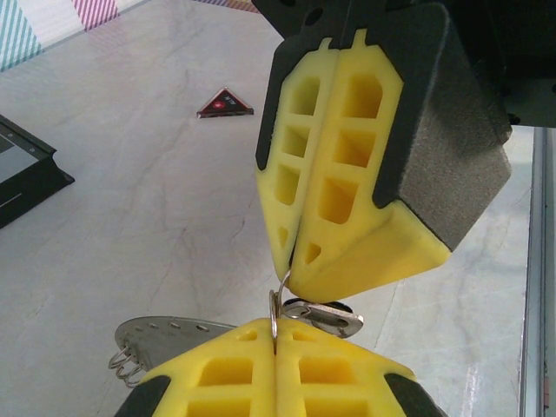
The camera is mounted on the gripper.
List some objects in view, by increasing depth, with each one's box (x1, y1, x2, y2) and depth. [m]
1. black box: [0, 115, 75, 228], 0.311 m
2. red black triangular object: [197, 88, 254, 118], 0.432 m

